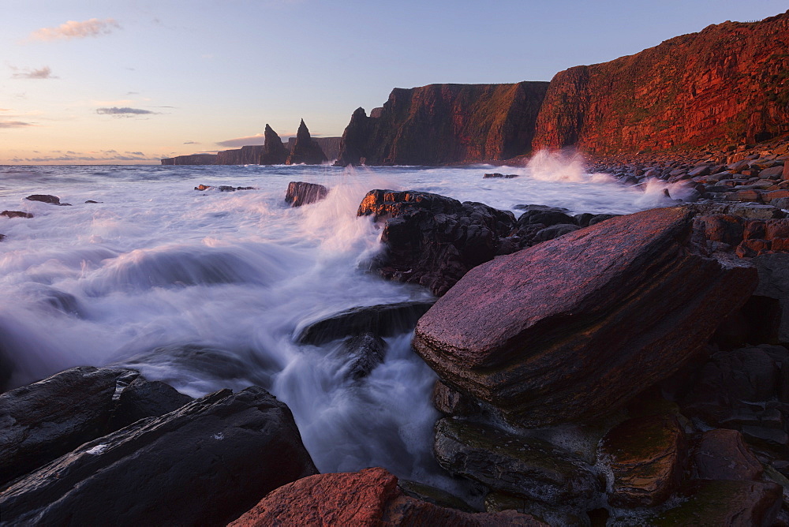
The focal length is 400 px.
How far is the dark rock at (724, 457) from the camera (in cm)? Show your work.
Edges: (695, 467), (762, 467)
True size ≈ 35.1 cm
Size in the image = 762 - 695 = 67 px
Distance from the camera = focal length × true size / size in the image = 400 × 35.1 / 67 = 209.6 cm
